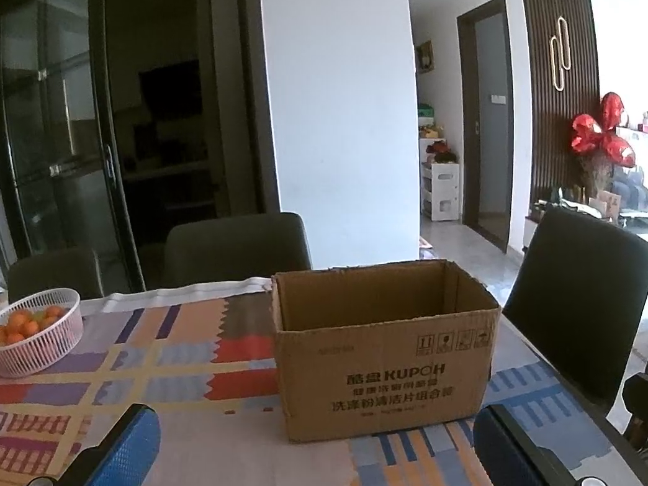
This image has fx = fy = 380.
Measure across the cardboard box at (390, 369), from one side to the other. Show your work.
Real size ≈ 20.5 cm
Edge pixels: (381, 264), (396, 431)
Size in pixels = √((396 - 381)² + (431 - 264)²) = 168 px
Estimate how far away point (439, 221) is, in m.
3.678
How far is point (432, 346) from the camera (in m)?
0.360
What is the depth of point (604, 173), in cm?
205.7
